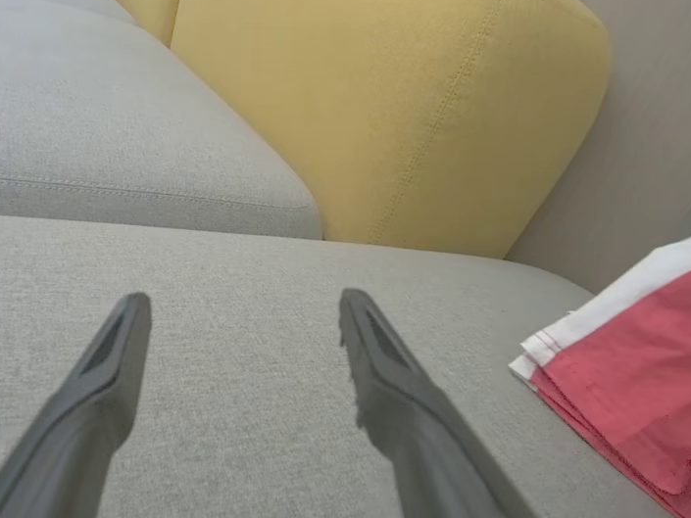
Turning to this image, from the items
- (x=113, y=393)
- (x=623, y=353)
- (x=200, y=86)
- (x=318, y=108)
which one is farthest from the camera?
(x=200, y=86)

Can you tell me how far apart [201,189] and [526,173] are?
0.449 m

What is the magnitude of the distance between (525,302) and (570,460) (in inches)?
8.99

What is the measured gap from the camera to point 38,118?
47.7 centimetres

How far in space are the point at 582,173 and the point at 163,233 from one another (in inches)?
25.98

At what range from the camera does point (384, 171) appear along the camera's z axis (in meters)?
0.655

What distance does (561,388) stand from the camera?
0.344 m

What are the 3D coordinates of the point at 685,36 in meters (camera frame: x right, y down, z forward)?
(0.433, -0.287, 0.701)

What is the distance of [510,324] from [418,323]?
112 mm

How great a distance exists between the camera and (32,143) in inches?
17.34

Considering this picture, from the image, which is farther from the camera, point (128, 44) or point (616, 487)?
point (128, 44)

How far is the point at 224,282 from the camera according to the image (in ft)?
1.048

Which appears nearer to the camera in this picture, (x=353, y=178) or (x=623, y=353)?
(x=623, y=353)

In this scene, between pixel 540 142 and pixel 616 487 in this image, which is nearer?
pixel 616 487

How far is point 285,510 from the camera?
19.1 cm

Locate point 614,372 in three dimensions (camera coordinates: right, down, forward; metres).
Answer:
(0.166, 0.072, 0.337)

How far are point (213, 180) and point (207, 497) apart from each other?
436mm

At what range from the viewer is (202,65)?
115.7 centimetres

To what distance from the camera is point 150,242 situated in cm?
34.0

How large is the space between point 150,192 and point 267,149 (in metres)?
0.279

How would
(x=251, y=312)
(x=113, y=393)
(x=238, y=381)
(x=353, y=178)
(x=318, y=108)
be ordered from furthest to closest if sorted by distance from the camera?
(x=318, y=108) > (x=353, y=178) > (x=251, y=312) > (x=238, y=381) > (x=113, y=393)

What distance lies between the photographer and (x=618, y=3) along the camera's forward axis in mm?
766

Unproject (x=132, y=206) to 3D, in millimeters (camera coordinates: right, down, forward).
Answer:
(-225, -58, 480)
